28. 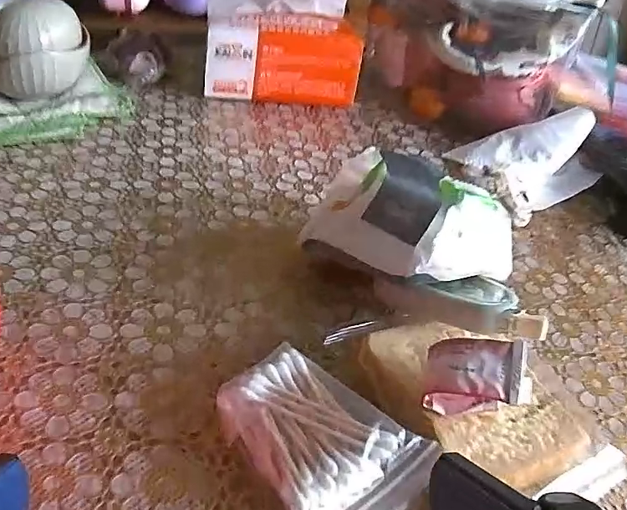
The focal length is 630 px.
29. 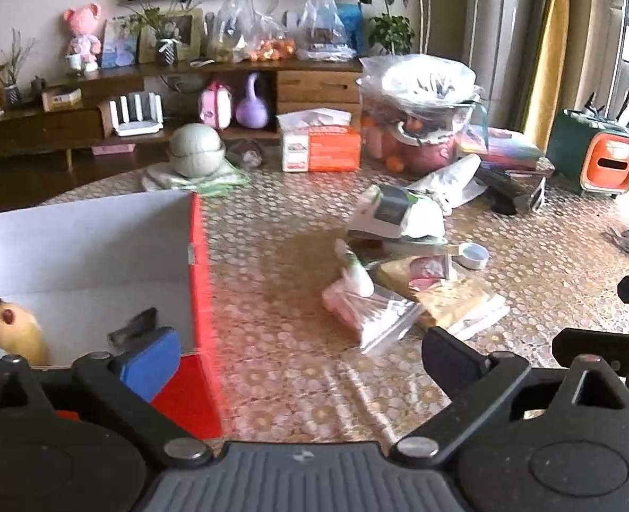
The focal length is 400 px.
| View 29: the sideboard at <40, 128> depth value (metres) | 1.611 |
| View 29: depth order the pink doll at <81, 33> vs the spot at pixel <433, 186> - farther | pink doll at <81, 33> |
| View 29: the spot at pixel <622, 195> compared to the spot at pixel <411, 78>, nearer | spot at pixel <411, 78> |
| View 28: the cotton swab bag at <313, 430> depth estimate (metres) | 0.260 |
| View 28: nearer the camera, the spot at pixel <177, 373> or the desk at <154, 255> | spot at pixel <177, 373> |
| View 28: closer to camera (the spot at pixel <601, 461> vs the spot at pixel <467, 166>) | spot at pixel <601, 461> |
